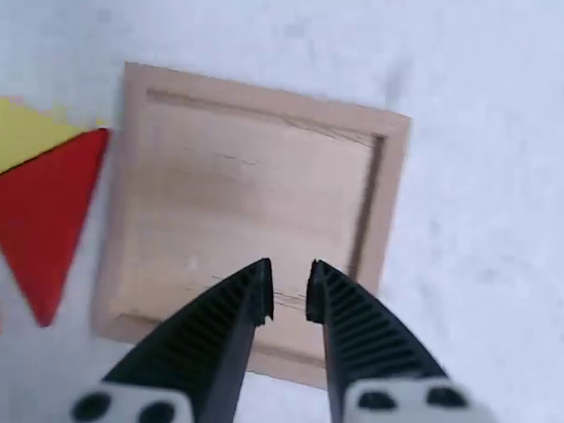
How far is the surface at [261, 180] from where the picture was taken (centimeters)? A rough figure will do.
18 cm
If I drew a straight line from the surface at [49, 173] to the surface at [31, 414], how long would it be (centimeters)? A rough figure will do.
11 cm
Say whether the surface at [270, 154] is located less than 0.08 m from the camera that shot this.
No
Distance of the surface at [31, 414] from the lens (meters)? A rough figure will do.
0.19 m
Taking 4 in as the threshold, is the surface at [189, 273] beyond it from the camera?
Yes
